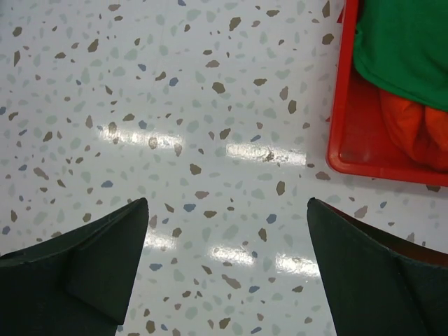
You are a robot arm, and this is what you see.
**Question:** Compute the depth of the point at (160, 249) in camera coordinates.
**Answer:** 0.410 m

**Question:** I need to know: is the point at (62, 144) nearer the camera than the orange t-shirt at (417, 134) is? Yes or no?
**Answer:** No

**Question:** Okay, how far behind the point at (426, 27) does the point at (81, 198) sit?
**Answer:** 0.141 m

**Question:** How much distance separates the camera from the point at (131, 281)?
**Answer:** 0.124 m

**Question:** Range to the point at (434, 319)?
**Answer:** 0.061 m

